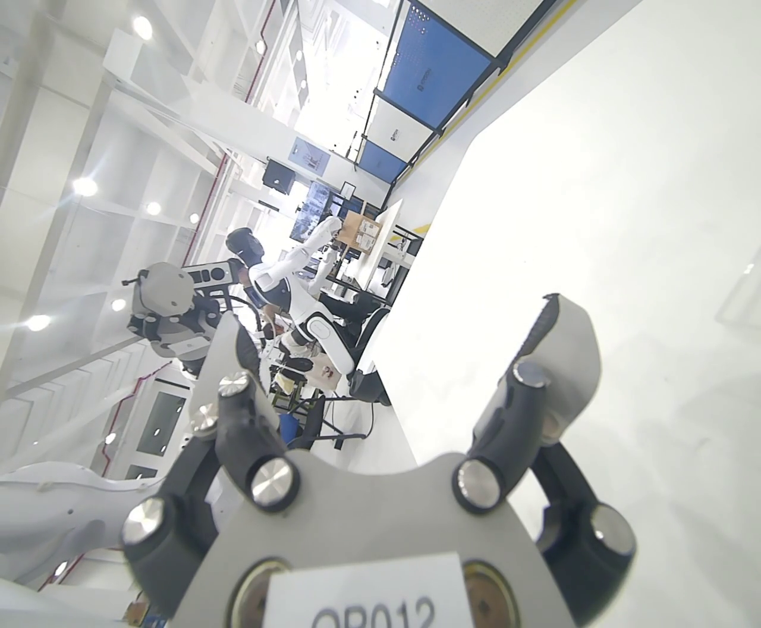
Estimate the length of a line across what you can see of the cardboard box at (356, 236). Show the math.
True size ≈ 23.4 cm
Endpoints: (352, 248), (365, 216)
Size in the image = sqrt((365 - 352)^2 + (248 - 216)^2) = 35 px
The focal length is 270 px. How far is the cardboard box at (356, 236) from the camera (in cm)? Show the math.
Depth = focal length * true size / size in the image = 270 * 23.4 / 35 = 180.5 cm
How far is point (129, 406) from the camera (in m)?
4.548
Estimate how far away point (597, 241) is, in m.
0.231
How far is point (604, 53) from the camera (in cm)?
30.9
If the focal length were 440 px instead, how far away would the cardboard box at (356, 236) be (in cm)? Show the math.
Depth = focal length * true size / size in the image = 440 * 23.4 / 35 = 294.2 cm
